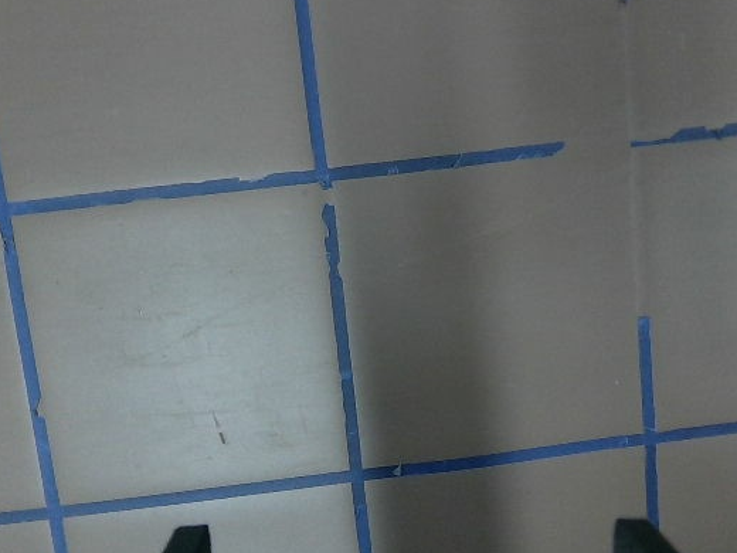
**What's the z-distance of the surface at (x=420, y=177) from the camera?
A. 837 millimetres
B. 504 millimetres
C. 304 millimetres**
B

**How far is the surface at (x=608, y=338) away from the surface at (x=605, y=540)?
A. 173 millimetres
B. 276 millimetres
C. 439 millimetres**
A

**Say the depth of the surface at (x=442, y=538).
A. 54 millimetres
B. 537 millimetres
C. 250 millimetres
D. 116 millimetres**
B

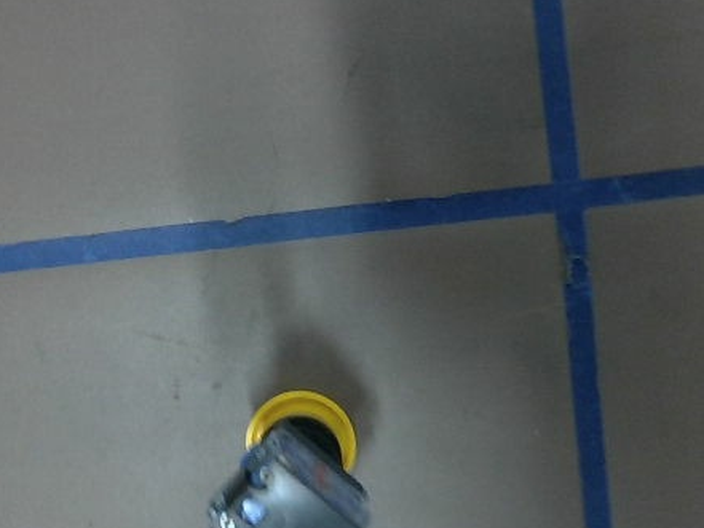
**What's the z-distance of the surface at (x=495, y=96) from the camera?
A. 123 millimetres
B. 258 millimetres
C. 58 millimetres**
B

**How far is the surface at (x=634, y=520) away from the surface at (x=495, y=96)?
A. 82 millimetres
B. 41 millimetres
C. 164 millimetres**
C

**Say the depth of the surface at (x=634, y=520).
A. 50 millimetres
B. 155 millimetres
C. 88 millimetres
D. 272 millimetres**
D

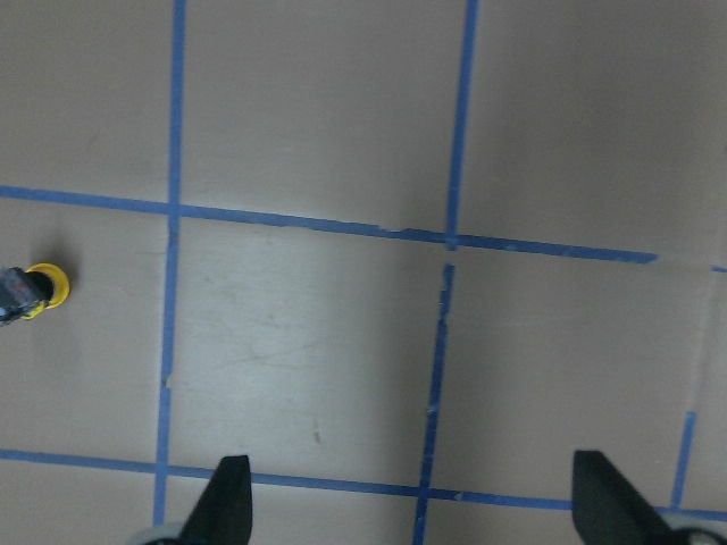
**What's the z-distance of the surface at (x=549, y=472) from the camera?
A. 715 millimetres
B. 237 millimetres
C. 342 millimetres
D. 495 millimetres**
D

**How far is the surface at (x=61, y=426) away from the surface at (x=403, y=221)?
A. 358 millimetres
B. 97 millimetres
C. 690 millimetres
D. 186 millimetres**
A

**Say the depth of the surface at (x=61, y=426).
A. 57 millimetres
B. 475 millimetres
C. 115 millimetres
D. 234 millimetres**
B

